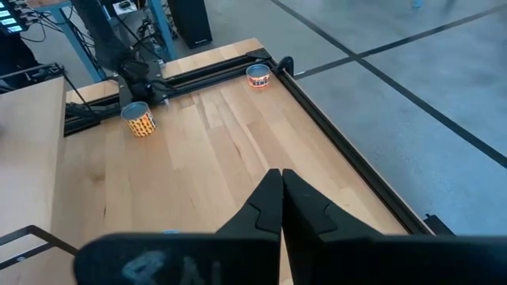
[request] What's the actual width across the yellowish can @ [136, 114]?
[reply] 5.6 cm
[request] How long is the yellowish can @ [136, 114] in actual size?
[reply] 8.6 cm
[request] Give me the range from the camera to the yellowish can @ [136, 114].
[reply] 59.8 cm
